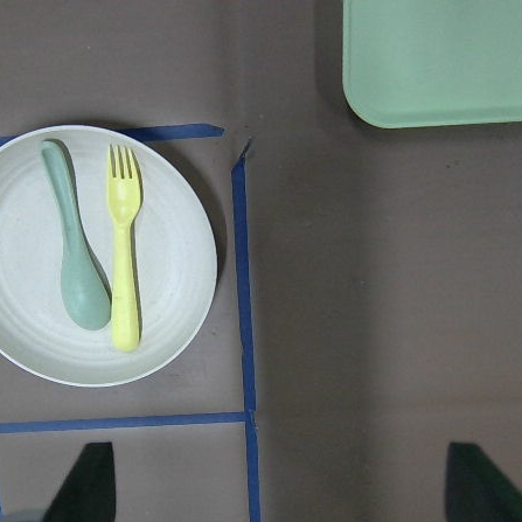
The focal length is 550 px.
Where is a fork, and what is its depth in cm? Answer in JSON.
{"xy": [123, 172], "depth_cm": 40.2}
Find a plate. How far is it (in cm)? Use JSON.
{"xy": [6, 234], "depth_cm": 42.7}
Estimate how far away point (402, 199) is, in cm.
41.6
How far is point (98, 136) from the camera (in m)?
0.390
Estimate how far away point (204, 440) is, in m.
0.482
